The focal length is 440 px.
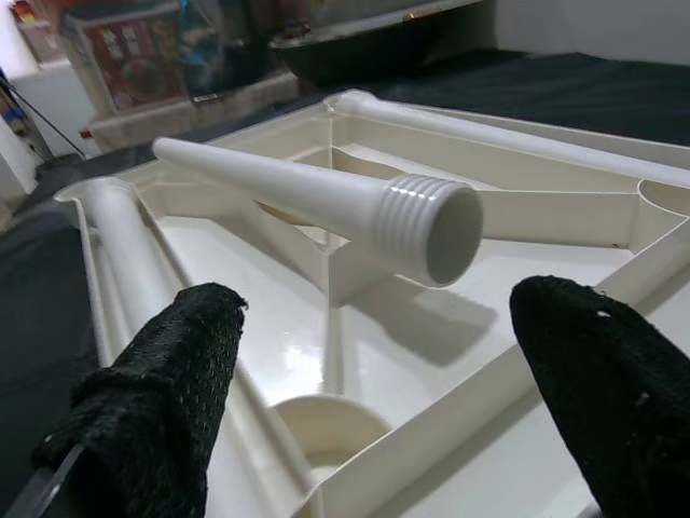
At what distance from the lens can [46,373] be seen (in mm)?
270

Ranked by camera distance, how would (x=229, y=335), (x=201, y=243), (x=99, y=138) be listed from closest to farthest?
(x=229, y=335)
(x=201, y=243)
(x=99, y=138)

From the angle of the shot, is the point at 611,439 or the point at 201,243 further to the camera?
the point at 201,243

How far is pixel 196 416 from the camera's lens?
70 millimetres

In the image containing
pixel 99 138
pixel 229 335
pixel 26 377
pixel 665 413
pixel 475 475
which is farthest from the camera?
pixel 99 138

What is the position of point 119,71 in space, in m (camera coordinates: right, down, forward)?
(-0.520, -0.421, 0.985)

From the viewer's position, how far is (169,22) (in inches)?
38.06

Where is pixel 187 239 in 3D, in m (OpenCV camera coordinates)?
(-0.130, -0.017, 0.351)

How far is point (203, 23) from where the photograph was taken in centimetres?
98.2

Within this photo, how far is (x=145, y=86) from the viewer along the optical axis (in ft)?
3.307

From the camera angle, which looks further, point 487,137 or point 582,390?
point 487,137

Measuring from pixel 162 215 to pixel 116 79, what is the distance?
774 mm

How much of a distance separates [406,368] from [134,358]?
0.145 metres

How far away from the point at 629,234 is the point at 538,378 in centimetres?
16.5

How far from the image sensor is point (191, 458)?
0.222ft

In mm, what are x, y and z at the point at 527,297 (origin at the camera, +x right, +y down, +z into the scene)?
(38, 8, 95)

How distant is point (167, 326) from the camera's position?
0.076 m

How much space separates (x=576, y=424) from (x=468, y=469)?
8.0cm

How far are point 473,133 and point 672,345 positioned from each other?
0.966 feet

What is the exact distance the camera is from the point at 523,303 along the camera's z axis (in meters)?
0.097

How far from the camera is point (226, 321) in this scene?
9.1cm

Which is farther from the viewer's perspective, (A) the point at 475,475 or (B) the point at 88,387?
(A) the point at 475,475
